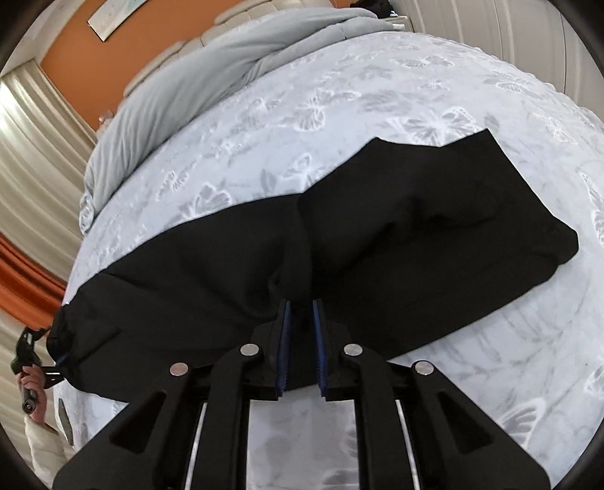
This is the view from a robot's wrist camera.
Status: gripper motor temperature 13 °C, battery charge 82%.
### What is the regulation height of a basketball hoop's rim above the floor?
10 feet (about 3.05 metres)

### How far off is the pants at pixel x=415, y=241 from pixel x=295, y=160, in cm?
18.3

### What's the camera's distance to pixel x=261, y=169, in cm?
29.9

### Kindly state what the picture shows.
The picture shows a black piece of clothing lying on a bed with a light patterned cover, with a dark two-jawed gripper in front of it.

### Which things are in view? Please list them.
A black garment, a patterned bed cover, grey bedding, gripper jaws, a hand with a dark device, curtains and an orange wall are in view.

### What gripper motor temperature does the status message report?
The reported gripper motor temperature is 13 °C.

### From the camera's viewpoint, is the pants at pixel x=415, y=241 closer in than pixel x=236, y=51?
Yes

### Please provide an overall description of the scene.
The view looks down on a bed with a pale, butterfly-patterned cover, on which a black garment lies spread out. Dark gripper jaws reach in from the bottom edge, and at the left a hand holds another dark gripping device near the end of the garment. Grey bedding, an orange wall and curtains appear in the background.

